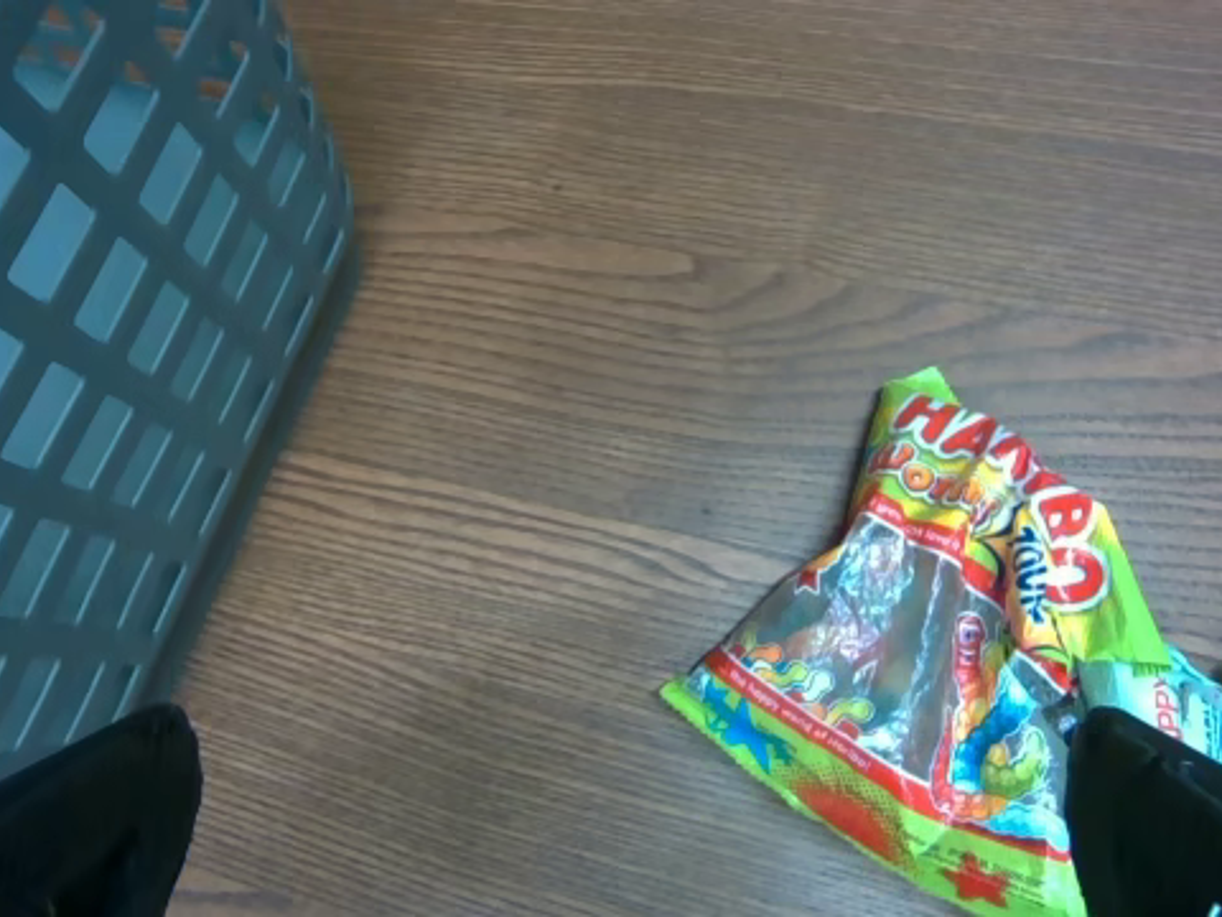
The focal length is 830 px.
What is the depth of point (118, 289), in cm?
21.7
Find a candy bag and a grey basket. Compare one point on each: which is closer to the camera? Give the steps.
Candy bag: pixel (882, 691), depth ≈ 26.6 cm
Grey basket: pixel (77, 205), depth ≈ 19.7 cm
Depths: 19.7 < 26.6
Closer: grey basket
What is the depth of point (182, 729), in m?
0.086
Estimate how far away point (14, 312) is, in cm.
18.9
